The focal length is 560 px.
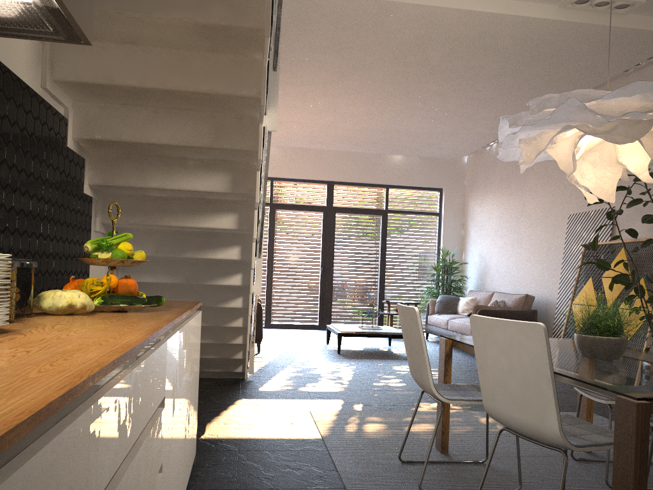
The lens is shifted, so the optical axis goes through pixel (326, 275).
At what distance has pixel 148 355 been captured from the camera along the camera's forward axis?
1416 mm

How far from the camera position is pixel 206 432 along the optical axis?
3.68 meters

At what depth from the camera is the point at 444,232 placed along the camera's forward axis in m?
11.3

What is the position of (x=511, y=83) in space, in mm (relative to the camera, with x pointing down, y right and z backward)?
(-2279, 2190, -6677)

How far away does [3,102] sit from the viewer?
1.89 meters

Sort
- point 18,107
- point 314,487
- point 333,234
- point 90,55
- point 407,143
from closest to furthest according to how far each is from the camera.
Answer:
point 18,107 → point 90,55 → point 314,487 → point 407,143 → point 333,234

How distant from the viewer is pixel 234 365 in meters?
5.33

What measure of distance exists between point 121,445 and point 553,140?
8.53 feet

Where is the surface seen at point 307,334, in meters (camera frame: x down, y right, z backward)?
(1.04, -0.33, -10.04)

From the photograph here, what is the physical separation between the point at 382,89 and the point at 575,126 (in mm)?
4877

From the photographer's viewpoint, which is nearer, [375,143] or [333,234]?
[375,143]

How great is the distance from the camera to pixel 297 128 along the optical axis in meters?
9.14

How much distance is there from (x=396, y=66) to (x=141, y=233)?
13.0 ft

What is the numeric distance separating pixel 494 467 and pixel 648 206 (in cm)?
430

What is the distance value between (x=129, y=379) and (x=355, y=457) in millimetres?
2352

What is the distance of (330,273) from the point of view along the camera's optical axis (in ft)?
36.2

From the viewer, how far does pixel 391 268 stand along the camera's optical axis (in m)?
11.3

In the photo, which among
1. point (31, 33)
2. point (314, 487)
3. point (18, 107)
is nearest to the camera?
point (31, 33)

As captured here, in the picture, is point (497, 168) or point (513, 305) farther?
point (497, 168)

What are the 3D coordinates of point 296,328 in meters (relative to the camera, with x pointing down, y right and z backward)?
(1.02, -0.59, -10.95)

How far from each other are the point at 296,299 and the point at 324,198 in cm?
205

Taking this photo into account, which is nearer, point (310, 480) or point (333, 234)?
point (310, 480)

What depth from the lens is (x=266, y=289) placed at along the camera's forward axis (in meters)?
10.9
